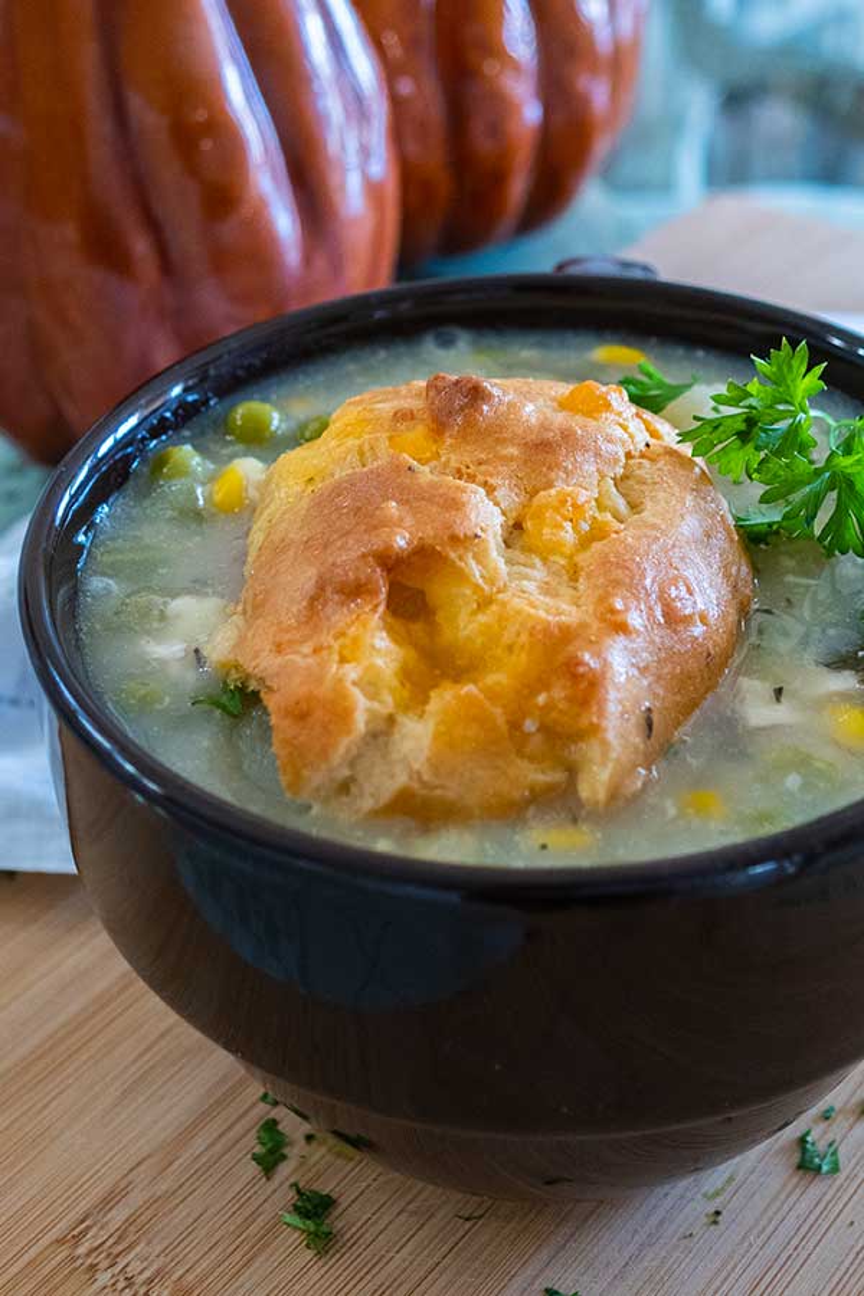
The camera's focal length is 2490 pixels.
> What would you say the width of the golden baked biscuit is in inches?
2.2 in
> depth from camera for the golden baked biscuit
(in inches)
12.5 in
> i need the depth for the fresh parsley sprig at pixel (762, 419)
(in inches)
13.5 in
